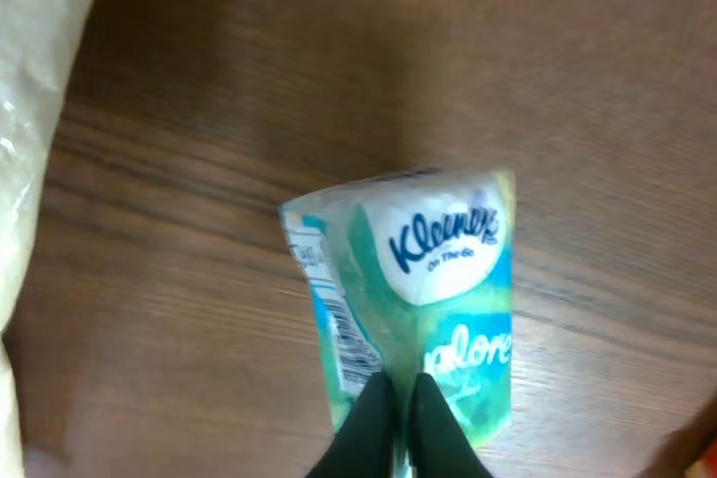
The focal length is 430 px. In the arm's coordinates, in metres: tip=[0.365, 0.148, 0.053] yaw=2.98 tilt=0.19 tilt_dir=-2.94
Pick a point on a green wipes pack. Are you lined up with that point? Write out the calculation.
Green wipes pack: pixel (400, 238)
Where the gripper would land: (367, 275)
Offset right in the picture ≈ 0.002 m
Offset up in the picture ≈ 0.034 m
Picture right, in the arm's axes = (cos(yaw), sin(yaw)) = (cos(2.98), sin(2.98)) = (-0.987, 0.161)
Picture up, in the arm's axes = (-sin(yaw), cos(yaw)) = (-0.161, -0.987)
Move = offset right × picture right + offset up × picture up = 0.002 × (-0.987, 0.161) + 0.034 × (-0.161, -0.987) = (-0.007, -0.033) m
Target = tip + move = (0.365, 0.148) + (-0.007, -0.033) = (0.358, 0.115) m
Distance to move = √((-0.007)² + (-0.033)²) = 0.034 m
Lined up (within 0.02 m)? 0.034 ≥ 0.02, so no
